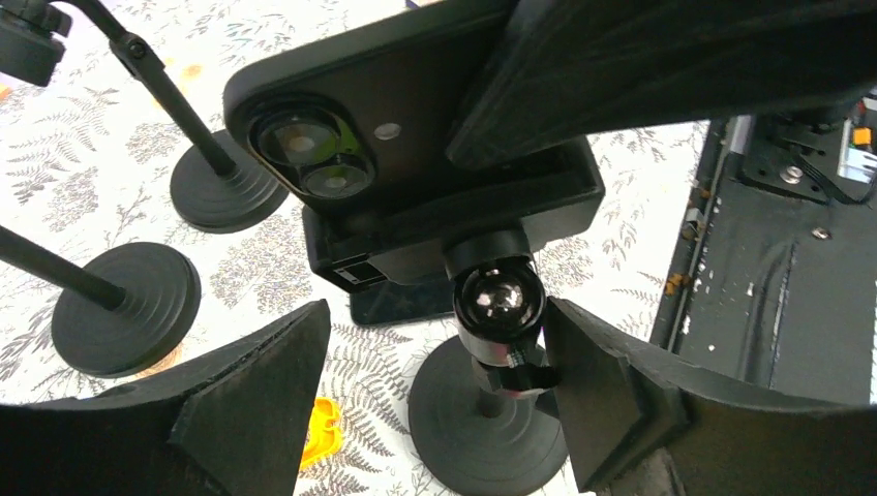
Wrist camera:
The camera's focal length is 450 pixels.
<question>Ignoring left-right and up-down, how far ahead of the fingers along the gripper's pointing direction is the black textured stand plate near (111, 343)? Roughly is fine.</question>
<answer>Something like 8 cm.</answer>
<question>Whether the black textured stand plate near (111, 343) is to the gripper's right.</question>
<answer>nope</answer>
